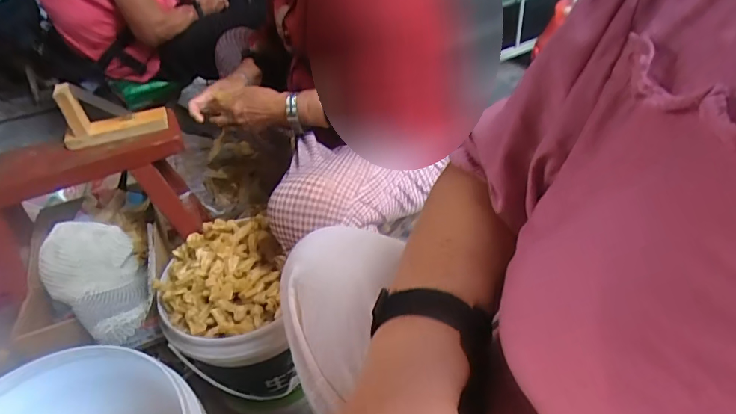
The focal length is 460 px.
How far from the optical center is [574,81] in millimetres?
256

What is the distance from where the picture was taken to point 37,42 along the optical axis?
1225mm

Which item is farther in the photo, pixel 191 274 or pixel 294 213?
pixel 191 274

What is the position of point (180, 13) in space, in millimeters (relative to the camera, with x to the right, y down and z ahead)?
(-490, -506, 1216)

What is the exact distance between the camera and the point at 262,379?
2.442 feet

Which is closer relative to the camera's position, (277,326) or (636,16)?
(636,16)

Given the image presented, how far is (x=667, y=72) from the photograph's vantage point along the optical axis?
207 mm

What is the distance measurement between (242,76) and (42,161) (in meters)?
0.37

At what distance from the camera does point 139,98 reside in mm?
1293

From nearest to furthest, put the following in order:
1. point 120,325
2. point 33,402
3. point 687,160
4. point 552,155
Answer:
point 687,160 < point 552,155 < point 33,402 < point 120,325

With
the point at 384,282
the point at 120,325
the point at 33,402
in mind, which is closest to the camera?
the point at 384,282

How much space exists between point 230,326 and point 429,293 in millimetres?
462

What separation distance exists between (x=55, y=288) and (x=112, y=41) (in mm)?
767

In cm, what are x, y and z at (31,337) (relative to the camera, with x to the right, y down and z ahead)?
(-50.5, 19.6, 69.7)

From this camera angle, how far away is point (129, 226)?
3.130ft

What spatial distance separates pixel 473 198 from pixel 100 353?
480 millimetres

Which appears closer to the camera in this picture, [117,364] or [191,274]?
[117,364]

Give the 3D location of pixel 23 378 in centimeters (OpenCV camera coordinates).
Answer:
(-39.0, 19.4, 52.6)

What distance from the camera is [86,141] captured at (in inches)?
30.24

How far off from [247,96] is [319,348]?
0.48 metres

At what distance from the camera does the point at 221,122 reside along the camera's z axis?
0.82 meters

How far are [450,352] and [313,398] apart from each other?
308 mm

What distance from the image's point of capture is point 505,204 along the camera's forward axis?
1.028 ft
